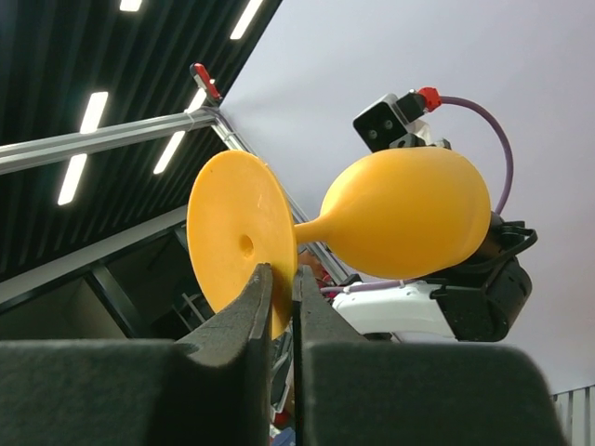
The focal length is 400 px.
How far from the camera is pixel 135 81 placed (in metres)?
2.51

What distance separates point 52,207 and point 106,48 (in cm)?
159.6

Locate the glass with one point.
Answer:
(402, 212)

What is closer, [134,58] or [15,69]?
[15,69]

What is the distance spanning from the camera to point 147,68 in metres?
2.49

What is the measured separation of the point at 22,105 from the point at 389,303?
92.09 inches

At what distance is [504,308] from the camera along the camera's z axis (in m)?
0.35

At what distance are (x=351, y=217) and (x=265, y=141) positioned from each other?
0.77 meters

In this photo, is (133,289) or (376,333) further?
(133,289)

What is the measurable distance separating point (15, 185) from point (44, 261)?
1328mm

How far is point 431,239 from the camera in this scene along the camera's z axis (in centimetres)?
19.8

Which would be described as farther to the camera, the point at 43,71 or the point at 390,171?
the point at 43,71

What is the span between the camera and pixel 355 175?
0.652 ft

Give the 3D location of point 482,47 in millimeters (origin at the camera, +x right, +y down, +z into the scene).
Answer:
(291, -275, 616)

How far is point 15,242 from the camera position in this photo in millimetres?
3205

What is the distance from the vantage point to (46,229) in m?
3.36

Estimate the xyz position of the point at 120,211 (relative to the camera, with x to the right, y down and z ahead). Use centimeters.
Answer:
(-175.8, -11.6, 399.4)

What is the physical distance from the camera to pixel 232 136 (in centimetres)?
95.9
